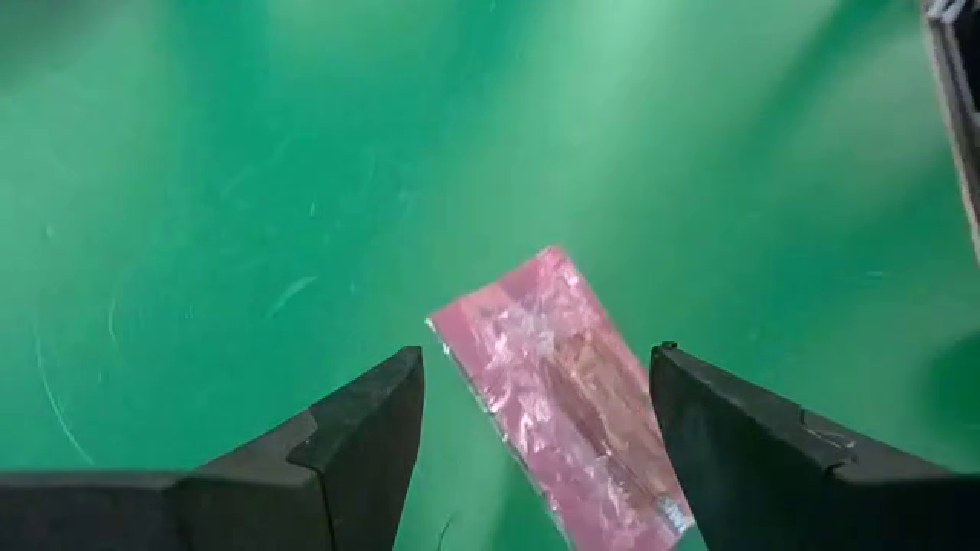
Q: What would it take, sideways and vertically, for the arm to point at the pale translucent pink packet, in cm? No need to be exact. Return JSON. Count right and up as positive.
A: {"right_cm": 1, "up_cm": -4}
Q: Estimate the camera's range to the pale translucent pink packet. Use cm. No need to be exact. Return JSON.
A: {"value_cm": 19}
